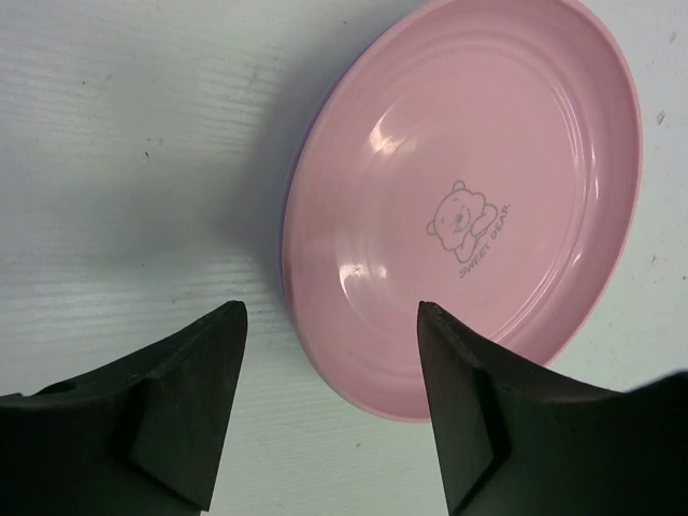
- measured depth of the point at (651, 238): 0.30 meters
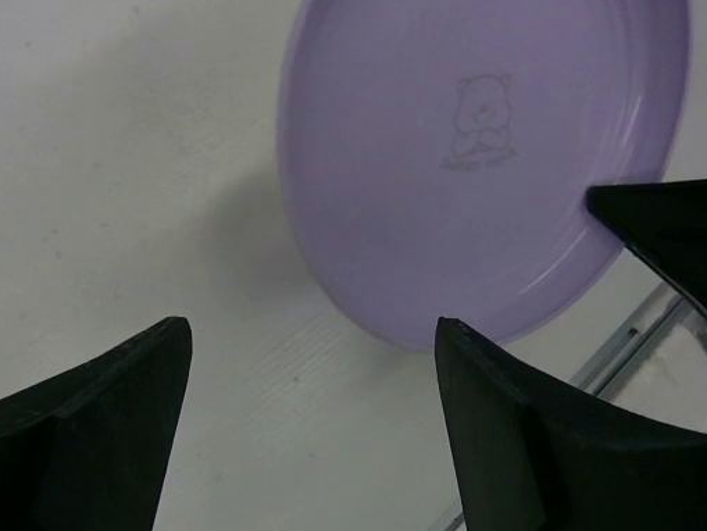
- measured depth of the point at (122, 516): 0.10 meters
